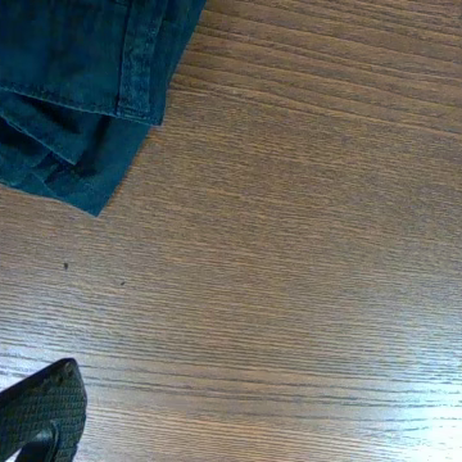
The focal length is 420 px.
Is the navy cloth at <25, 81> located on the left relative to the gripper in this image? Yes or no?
yes

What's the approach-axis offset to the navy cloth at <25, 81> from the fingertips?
Around 98 millimeters forward.

